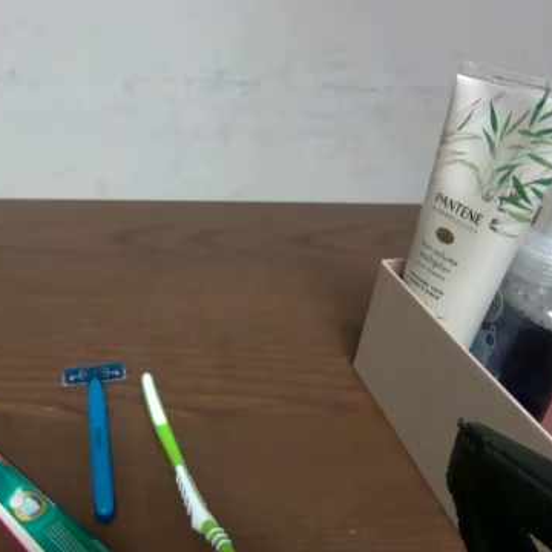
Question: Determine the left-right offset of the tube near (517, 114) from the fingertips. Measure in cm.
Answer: Estimate: 15.0 centimetres to the right.

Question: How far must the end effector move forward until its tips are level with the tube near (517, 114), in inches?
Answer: Roughly 6.9 inches.

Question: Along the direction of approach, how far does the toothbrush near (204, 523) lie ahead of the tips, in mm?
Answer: The toothbrush near (204, 523) is 97 millimetres ahead.

